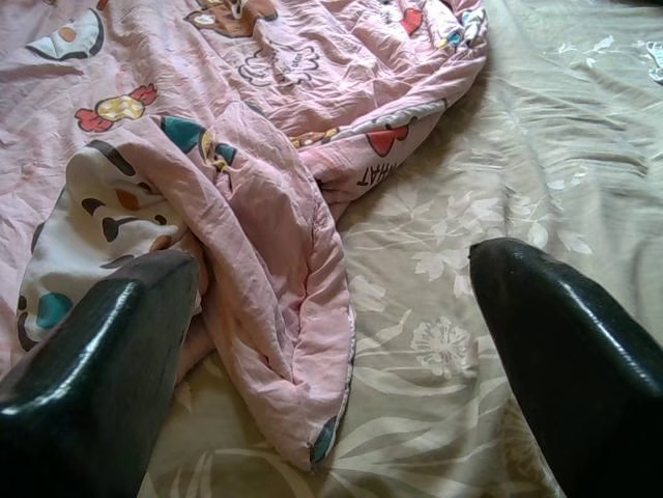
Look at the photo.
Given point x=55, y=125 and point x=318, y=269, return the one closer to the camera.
Point x=318, y=269
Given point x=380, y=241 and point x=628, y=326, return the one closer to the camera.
Point x=628, y=326
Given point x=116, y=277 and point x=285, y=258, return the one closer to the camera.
Point x=116, y=277
